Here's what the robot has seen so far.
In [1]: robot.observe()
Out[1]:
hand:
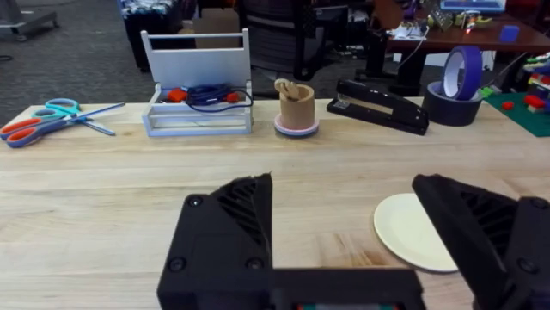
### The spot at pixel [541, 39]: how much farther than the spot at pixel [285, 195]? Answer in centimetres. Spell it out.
Eighty-nine centimetres

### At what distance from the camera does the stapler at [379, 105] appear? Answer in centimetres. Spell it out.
Fifty-six centimetres

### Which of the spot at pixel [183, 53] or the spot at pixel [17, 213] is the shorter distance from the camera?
The spot at pixel [17, 213]

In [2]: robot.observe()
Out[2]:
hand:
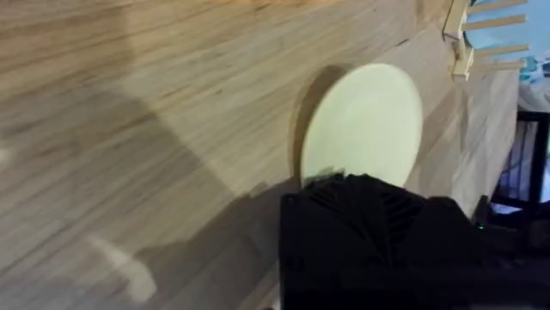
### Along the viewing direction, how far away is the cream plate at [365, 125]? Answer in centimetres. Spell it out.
Twenty centimetres

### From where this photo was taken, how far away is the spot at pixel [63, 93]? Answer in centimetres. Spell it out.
Ten centimetres

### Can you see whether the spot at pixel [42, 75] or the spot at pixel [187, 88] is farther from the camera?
The spot at pixel [187, 88]

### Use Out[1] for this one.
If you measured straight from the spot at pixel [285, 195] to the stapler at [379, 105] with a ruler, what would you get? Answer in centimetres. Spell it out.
Twenty-six centimetres

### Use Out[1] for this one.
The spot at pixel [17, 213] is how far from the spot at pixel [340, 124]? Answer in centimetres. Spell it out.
Fifty-one centimetres

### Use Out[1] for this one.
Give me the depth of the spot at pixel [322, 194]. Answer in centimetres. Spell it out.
Forty-three centimetres

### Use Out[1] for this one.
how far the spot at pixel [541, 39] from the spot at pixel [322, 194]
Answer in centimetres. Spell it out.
One hundred forty-nine centimetres

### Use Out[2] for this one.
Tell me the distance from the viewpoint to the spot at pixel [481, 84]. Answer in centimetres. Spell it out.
Fifty-two centimetres

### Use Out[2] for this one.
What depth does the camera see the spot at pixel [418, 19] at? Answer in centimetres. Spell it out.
Thirty centimetres

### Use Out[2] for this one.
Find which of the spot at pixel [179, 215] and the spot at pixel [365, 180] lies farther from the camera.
The spot at pixel [365, 180]

